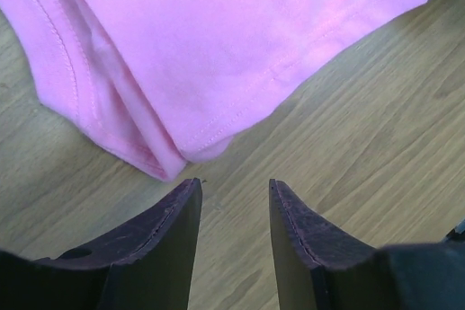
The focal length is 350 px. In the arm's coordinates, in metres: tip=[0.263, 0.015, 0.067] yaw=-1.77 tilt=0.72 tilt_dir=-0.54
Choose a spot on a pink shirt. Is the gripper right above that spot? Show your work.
Pink shirt: at (168, 37)
Where the gripper would land: (209, 155)
Gap right in the image: about -0.021 m
Gap up in the image: about 0.064 m
Image right, in the arm's axes = (cos(yaw), sin(yaw)) = (cos(-1.77), sin(-1.77)) = (-0.198, -0.980)
Image up, in the arm's axes = (-sin(yaw), cos(yaw)) = (0.980, -0.198)
Move = gap right * image right + gap up * image up = -0.021 * (-0.198, -0.980) + 0.064 * (0.980, -0.198) = (0.067, 0.008) m
Target = tip + move = (0.263, 0.015) + (0.067, 0.008) = (0.330, 0.023) m
Length of the move = sqrt(0.067^2 + 0.008^2) = 0.067 m
Lined up (within 0.02 m)? 0.067 >= 0.02, so no
